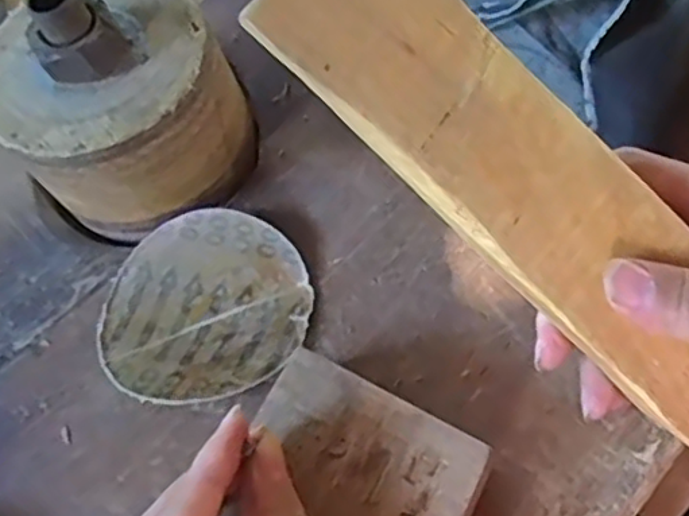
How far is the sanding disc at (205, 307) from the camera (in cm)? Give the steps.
Edge pixels: (102, 307), (313, 307)
Physical size ~ 9.3 cm
Apparent size = 313 - 102 = 211 px
Focal length ~ 770 px
Depth = focal length * physical size / apparent size = 770 * 9.3 / 211 = 33.9 cm
